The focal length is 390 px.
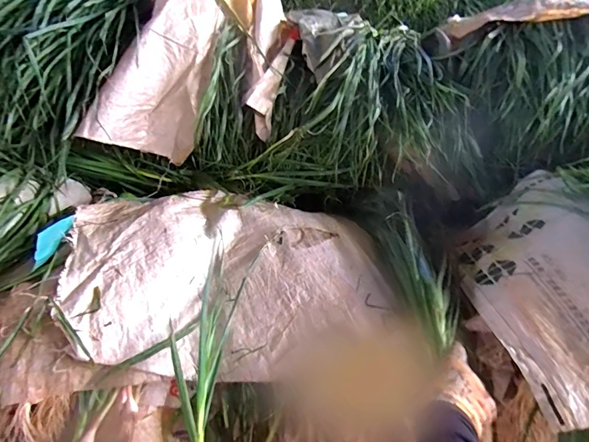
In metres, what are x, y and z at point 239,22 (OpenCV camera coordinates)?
(-0.154, -0.553, 1.075)

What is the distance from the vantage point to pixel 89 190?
1047 mm

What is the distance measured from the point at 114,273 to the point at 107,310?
0.245 ft

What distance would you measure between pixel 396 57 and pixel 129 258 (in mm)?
836

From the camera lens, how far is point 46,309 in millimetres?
577

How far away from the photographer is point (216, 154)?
1.001 metres

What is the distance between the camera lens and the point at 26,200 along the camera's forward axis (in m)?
0.854

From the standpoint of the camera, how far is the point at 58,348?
0.539 meters

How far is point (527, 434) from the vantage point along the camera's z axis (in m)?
0.525

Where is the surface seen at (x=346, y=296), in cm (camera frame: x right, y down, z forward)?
(8.6, 12.5, 64.0)

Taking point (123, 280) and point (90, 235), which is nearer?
point (123, 280)

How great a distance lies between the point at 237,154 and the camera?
1.005 metres

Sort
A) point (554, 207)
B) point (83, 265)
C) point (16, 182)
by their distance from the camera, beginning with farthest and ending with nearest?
point (16, 182) > point (554, 207) > point (83, 265)

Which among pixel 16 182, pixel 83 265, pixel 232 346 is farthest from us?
pixel 16 182

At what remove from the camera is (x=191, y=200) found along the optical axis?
0.859 meters

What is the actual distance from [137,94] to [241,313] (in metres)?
0.608

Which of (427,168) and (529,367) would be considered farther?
(427,168)

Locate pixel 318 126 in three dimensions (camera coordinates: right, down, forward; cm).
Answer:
(6.0, -23.4, 96.1)

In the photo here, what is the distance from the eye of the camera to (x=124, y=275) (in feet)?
2.087

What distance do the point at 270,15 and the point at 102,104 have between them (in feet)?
1.802

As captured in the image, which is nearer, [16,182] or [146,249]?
[146,249]

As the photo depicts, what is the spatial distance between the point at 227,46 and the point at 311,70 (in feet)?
0.757

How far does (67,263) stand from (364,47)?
857 millimetres
